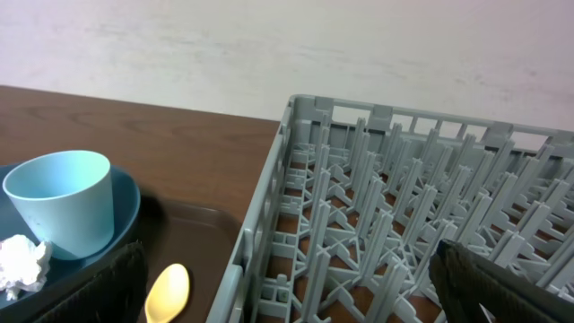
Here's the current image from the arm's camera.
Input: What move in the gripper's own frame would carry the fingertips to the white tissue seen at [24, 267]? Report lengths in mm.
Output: left by 198 millimetres; down by 95 millimetres; forward by 93 millimetres
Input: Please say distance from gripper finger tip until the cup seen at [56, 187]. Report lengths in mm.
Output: 281 millimetres
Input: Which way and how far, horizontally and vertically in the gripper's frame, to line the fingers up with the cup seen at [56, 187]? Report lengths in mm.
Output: left by 217 millimetres; down by 66 millimetres
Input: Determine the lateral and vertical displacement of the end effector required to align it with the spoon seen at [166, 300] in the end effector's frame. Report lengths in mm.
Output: left by 99 millimetres; down by 136 millimetres
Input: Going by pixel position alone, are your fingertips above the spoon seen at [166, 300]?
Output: yes
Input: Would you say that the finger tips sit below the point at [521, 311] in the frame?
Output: no
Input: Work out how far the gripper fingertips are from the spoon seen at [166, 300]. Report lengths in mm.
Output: 196 millimetres
